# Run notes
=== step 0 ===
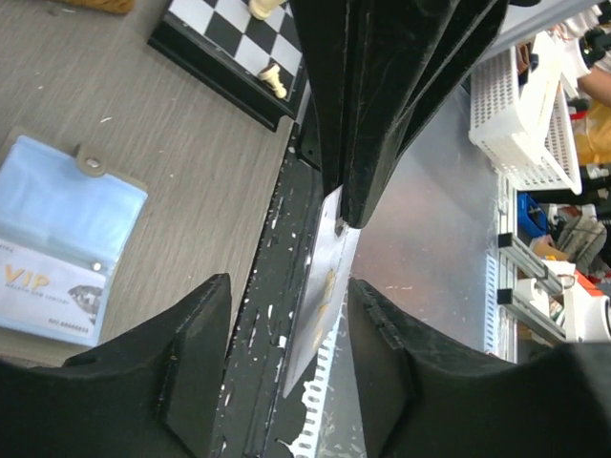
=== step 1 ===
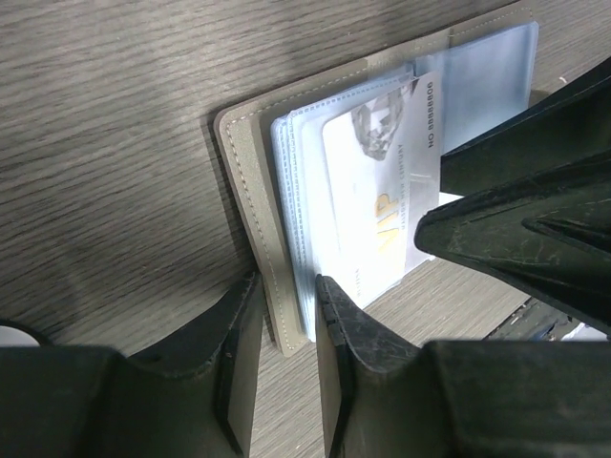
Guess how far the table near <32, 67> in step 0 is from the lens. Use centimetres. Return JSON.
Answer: {"result_cm": 31.2}
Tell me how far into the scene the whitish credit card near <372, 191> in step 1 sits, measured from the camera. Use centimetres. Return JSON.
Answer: {"result_cm": 15.1}
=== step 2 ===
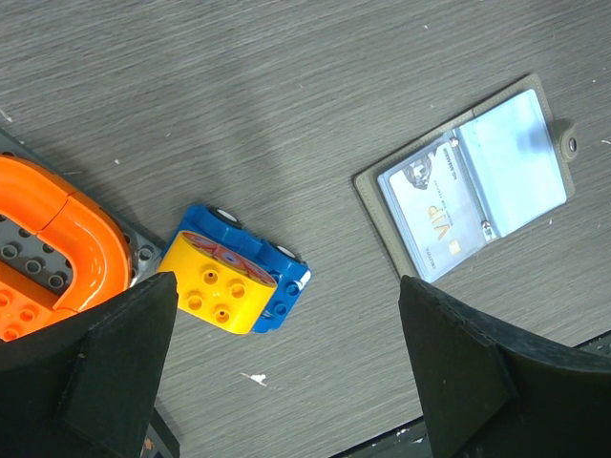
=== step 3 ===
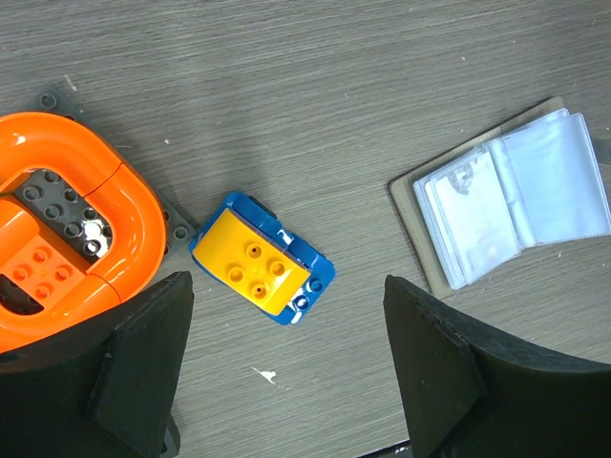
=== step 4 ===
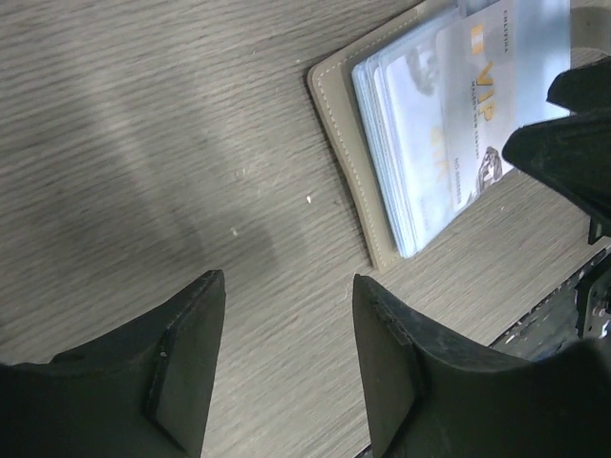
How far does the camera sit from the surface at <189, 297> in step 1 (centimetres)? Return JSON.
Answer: {"result_cm": 13.8}
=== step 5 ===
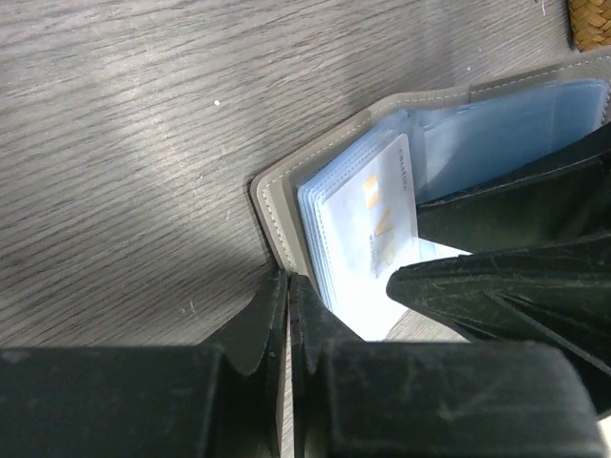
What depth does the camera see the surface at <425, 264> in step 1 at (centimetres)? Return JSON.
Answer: {"result_cm": 22.0}
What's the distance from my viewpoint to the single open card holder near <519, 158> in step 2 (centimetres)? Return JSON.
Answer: {"result_cm": 31.0}
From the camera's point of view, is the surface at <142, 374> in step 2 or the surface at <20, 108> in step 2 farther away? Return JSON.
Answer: {"result": "surface at <20, 108> in step 2"}
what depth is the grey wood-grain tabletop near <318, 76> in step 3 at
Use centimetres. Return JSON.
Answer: {"result_cm": 29.1}
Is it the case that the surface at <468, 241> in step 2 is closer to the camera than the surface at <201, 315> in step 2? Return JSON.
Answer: {"result": false}
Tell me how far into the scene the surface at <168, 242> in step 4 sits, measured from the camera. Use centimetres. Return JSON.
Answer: {"result_cm": 14.4}
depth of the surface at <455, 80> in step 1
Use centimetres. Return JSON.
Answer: {"result_cm": 16.4}
